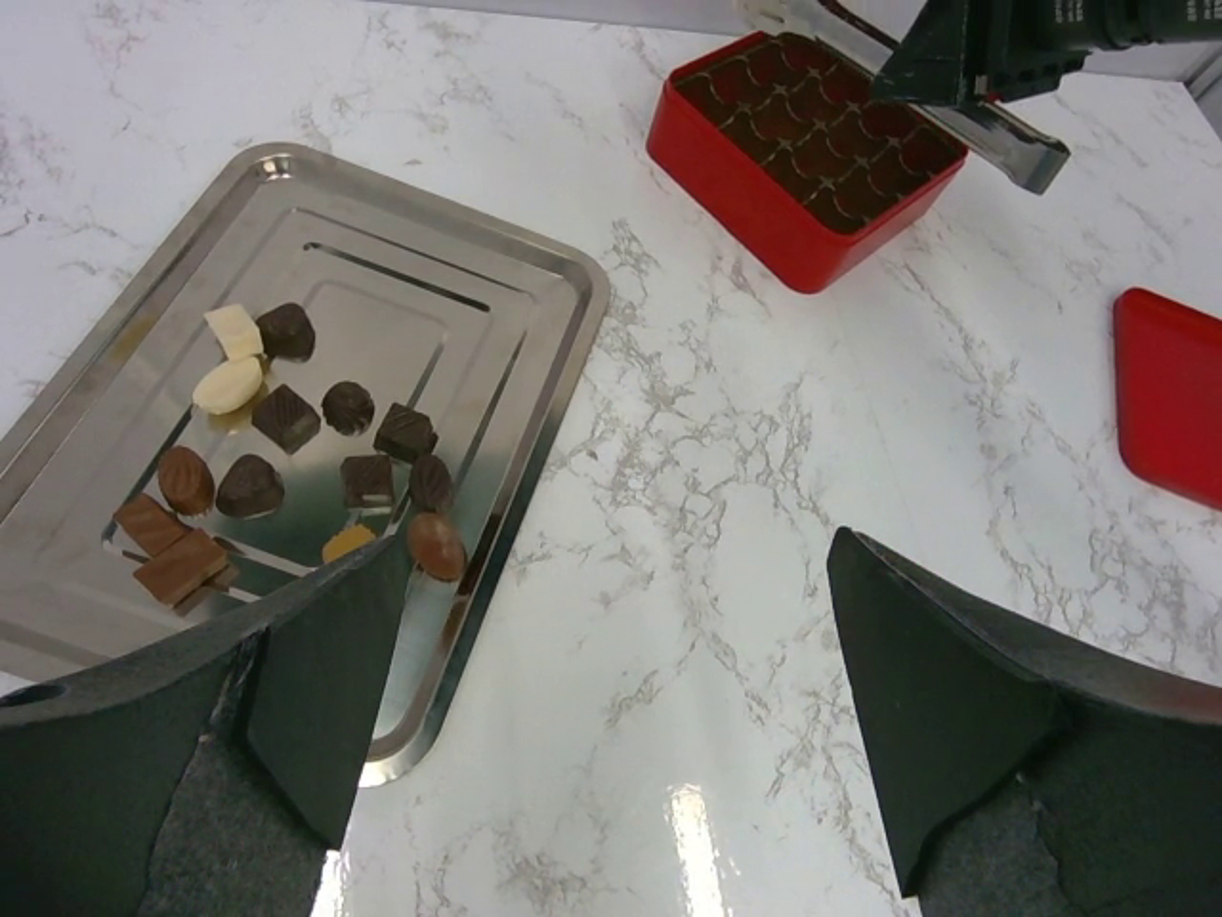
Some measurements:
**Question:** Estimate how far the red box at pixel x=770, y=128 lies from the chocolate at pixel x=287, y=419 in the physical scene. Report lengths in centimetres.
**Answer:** 39.6

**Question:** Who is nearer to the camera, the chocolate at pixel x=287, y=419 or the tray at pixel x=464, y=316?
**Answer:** chocolate

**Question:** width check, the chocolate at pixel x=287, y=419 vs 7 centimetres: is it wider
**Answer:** No

